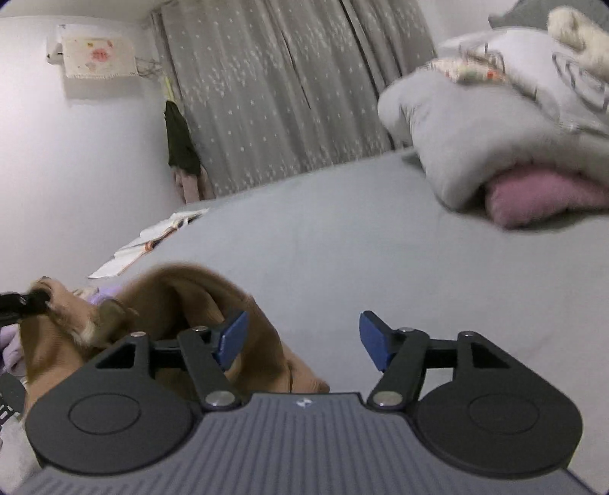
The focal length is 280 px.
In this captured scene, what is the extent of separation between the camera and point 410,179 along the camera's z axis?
2.543 feet

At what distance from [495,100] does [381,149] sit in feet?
6.160

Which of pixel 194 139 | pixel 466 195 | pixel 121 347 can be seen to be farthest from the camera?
pixel 194 139

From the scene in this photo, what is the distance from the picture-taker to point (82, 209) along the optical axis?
1529 mm

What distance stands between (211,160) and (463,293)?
2645mm

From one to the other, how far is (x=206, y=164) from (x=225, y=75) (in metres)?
0.874

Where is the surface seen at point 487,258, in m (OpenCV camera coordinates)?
(0.248, 0.012, 0.331)

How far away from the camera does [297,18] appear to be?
1.764m

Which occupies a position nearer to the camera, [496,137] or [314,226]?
[496,137]

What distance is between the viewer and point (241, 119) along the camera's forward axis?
2.286 meters

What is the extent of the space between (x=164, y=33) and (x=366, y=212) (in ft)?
9.900

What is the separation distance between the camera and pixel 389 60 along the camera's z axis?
1786 mm

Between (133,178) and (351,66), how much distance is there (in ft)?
6.515

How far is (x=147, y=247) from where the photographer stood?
3.476 ft

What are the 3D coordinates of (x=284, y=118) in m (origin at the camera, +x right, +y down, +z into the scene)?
(-0.178, -1.096, 2.199)

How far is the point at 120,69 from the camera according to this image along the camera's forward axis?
66.21 inches

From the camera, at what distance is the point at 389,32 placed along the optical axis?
1.684m

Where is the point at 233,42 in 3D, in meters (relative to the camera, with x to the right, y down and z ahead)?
(-0.633, -1.834, 1.967)

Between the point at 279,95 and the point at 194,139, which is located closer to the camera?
the point at 279,95

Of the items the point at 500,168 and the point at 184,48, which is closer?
the point at 500,168

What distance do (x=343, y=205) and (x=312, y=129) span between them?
167.5 centimetres

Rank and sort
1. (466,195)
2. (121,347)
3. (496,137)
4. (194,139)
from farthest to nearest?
(194,139), (466,195), (496,137), (121,347)

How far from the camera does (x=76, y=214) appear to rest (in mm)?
1475
